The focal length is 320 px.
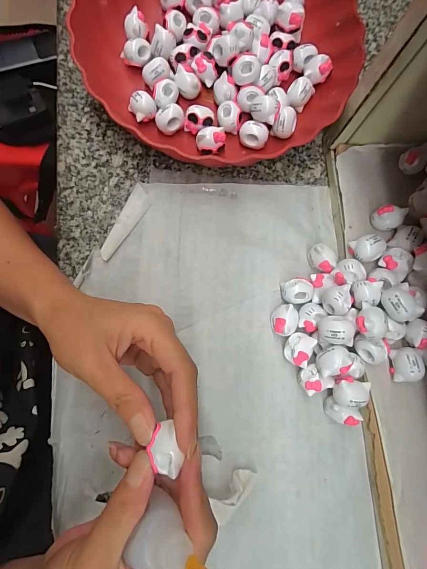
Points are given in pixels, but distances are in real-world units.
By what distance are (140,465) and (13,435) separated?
122 mm

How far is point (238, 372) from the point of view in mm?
259

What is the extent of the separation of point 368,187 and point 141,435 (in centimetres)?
26.5

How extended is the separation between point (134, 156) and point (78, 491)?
276 mm

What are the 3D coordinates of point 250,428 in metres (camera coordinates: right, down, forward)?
(0.029, 0.113, 0.253)

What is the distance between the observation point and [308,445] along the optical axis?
0.255 meters

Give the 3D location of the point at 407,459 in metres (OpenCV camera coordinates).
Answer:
(0.145, 0.130, 0.241)

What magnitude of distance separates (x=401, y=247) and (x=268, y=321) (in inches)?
4.88

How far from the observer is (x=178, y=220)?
0.923 feet

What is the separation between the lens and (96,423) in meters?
0.247

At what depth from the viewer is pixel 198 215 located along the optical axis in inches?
11.16

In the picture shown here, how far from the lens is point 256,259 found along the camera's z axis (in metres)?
0.279

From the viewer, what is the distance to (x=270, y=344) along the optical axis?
0.268 metres

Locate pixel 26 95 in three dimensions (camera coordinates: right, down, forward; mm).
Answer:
(-313, -317, 541)

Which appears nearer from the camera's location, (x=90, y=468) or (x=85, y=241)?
(x=90, y=468)

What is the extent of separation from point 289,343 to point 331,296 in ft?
0.164

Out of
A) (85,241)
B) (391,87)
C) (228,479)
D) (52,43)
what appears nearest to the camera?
(391,87)

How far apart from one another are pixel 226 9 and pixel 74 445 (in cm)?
40.8

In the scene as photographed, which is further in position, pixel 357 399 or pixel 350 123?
pixel 350 123

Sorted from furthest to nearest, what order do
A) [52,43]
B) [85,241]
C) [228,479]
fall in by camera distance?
[52,43] → [85,241] → [228,479]

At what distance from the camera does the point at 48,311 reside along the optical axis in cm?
19.7

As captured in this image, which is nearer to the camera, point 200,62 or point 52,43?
point 200,62

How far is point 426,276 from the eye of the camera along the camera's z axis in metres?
0.249
